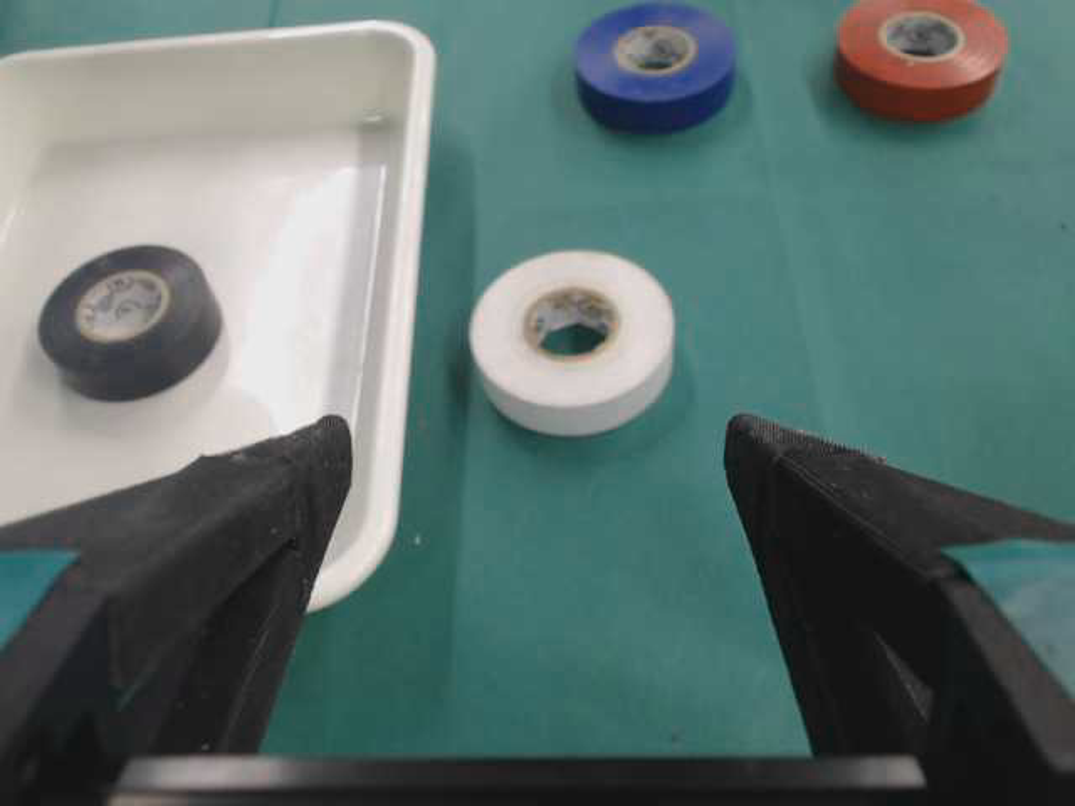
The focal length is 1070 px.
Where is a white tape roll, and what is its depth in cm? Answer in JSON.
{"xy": [555, 393], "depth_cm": 38.0}
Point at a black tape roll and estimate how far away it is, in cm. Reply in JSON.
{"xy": [128, 326], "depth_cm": 41.8}
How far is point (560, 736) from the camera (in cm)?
32.5
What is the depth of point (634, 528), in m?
0.366
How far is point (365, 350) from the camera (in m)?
0.423
